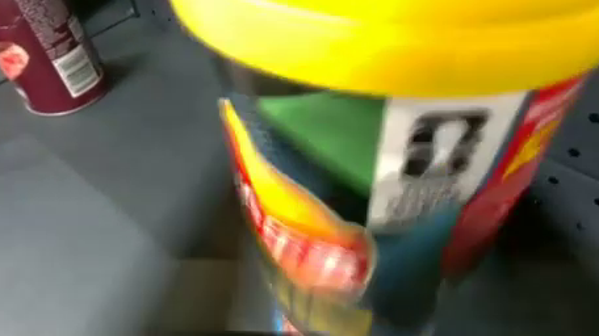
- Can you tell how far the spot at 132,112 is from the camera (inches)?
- Somewhere near 13.5 inches.
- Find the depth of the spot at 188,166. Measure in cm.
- The camera is 30.7 centimetres from the spot at 188,166.
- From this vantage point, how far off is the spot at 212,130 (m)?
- Roughly 0.328 metres.
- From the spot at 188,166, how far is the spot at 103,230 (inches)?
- About 2.6 inches apart.
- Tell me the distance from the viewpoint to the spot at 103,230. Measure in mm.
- Roughly 275 millimetres.
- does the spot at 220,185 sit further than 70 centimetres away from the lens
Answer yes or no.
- No.
